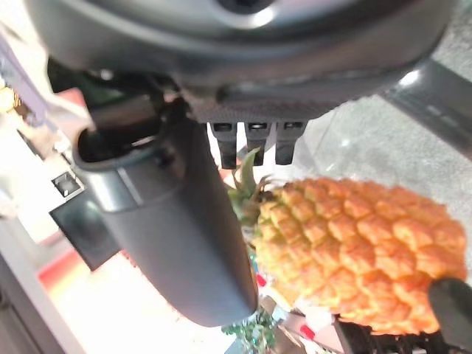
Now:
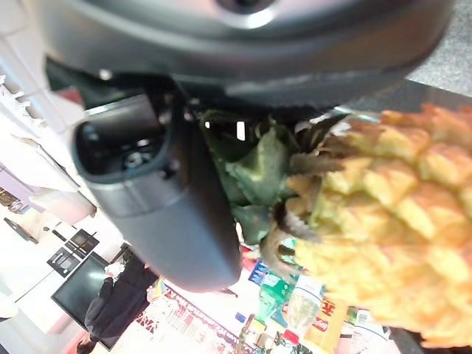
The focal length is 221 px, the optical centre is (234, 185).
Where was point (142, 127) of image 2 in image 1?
on the gripper
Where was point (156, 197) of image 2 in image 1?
moved
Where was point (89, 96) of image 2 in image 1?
on the gripper
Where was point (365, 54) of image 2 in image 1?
on the gripper
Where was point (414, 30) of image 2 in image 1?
on the gripper
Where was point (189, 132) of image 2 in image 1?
on the gripper
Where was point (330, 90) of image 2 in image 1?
on the gripper
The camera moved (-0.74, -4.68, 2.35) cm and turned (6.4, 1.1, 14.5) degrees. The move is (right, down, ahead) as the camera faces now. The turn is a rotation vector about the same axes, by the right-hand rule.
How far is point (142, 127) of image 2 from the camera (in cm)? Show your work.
Match in image 1: it moves with the camera, so can't triangulate
Estimated depth ≈ 5.8 cm
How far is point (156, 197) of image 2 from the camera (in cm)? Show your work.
Match in image 1: it moved, so can't triangulate
Estimated depth ≈ 5.7 cm
